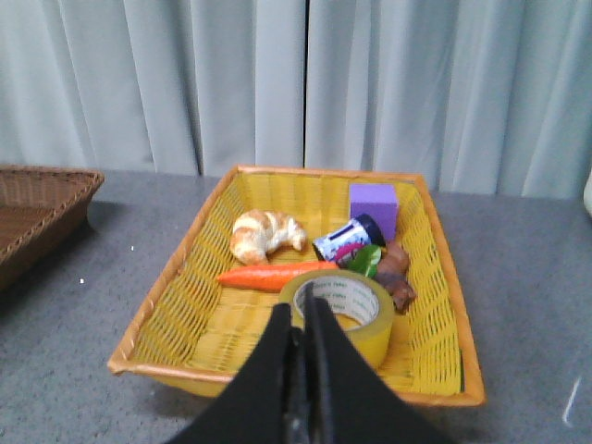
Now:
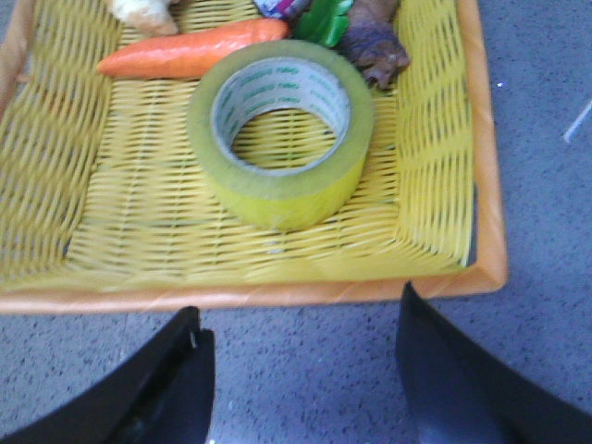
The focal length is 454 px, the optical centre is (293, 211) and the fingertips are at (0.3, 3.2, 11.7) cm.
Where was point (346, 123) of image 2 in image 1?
[376, 311]
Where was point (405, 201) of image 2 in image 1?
[417, 372]
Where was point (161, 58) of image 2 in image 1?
[260, 275]
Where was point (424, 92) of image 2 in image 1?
[426, 309]
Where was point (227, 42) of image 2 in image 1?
[302, 269]
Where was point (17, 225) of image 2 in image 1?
[159, 345]
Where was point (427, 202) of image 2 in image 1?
[432, 369]
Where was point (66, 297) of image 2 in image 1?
[195, 371]
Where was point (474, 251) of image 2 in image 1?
[463, 387]
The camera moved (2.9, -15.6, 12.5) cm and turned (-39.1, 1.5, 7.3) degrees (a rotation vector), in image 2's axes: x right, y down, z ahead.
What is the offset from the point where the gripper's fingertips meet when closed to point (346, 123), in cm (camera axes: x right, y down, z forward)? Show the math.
Same point in image 1: (376, 311)
Lens distortion: small
Corrected for the turn = (376, 311) rotated by (39.1, -1.5, -7.3) degrees = (362, -29)
Parallax in y = -29 − 123 = -152 px
Pixels from centre = -29 − 211 = -240 px
Depth = (focal length × move down − pixels from centre × move ahead) ÷ parallax = (454 × (-15.6) − (-240) × 12.5) ÷ (-152) = (-7082.4 − (-3000)) ÷ (-152) = -4082.4 ÷ (-152) = 26.9 cm
Right of the camera = (x − centre x) × depth ÷ focal length = (346 − 293) × 26.9 ÷ 454 = 3.1 cm
Down from the camera = (y − centre y) × depth ÷ focal length = (123 − 211) × 26.9 ÷ 454 = -5.2 cm
From the fingertips = (right, down, depth) − fingertips = (3.1, -5.2, 26.9) − (0.3, 3.2, 11.7) = (2.8, -8.4, 15.2) cm
Would closing now pinch that exact spot? no
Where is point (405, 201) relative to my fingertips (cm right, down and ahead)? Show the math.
Same point in image 1: (417, 372)
Lens distortion: small
Corrected for the turn = (417, 372) rotated by (39.1, -1.5, -7.3) degrees = (404, 33)
Parallax in y = 33 − 201 = -168 px
Pixels from centre = 33 − 211 = -178 px
Depth = (focal length × move down − pixels from centre × move ahead) ÷ parallax = (454 × (-15.6) − (-178) × 12.5) ÷ (-168) = (-7082.4 − (-2225)) ÷ (-168) = -4857.4 ÷ (-168) = 28.9 cm
Right of the camera = (x − centre x) × depth ÷ focal length = (405 − 293) × 28.9 ÷ 454 = 7.1 cm
Down from the camera = (y − centre y) × depth ÷ focal length = (201 − 211) × 28.9 ÷ 454 = -0.6 cm
From the fingertips = (right, down, depth) − fingertips = (7.1, -0.6, 28.9) − (0.3, 3.2, 11.7) = (6.8, -3.8, 17.2) cm
Would closing now pinch that exact spot? no
